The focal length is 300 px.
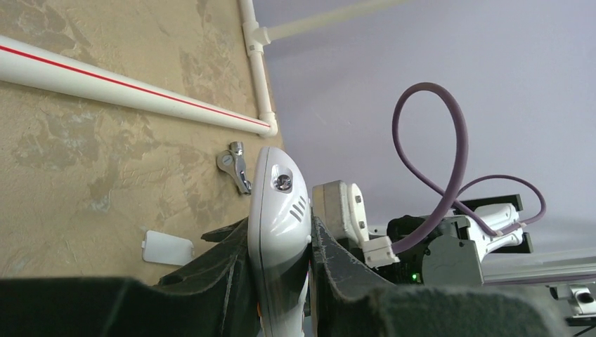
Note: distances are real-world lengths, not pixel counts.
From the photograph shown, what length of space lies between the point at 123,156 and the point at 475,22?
2.583 feet

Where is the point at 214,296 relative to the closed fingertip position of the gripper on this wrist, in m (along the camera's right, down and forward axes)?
(-0.010, 0.001, -0.087)

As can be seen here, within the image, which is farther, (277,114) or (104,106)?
(277,114)

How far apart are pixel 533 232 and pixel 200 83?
0.866 meters

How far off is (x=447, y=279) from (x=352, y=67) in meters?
0.640

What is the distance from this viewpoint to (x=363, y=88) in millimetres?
770

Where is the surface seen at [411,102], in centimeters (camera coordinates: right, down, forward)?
(27.2, -17.3, 75.4)

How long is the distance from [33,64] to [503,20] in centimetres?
85.7

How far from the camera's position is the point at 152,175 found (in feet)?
0.952

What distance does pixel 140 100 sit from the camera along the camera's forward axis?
264mm

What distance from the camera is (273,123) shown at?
0.601 metres

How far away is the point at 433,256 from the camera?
0.233 m

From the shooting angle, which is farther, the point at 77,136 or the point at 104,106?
the point at 104,106

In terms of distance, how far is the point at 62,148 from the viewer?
20.8 centimetres

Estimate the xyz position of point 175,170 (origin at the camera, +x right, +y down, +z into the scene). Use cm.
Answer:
(-13.8, 0.0, 32.5)

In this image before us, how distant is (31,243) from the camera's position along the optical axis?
0.180 metres

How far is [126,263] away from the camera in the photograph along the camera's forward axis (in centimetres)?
24.3

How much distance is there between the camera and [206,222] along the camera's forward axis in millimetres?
368

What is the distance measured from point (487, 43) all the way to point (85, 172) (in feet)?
2.707

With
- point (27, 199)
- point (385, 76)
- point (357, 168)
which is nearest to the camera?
point (27, 199)

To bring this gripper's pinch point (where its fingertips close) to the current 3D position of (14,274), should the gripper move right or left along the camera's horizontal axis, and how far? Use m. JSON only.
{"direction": "left", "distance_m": 0.155}

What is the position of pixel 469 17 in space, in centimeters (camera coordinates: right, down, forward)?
(39.0, -36.1, 69.9)

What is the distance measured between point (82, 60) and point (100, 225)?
0.131 m

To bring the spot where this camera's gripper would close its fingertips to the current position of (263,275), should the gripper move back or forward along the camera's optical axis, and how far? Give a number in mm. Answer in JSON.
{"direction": "back", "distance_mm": 47}

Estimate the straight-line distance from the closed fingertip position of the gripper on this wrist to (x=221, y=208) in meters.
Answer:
0.279

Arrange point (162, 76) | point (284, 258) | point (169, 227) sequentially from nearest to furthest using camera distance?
point (284, 258) → point (169, 227) → point (162, 76)

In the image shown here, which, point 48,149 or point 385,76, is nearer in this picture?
point 48,149
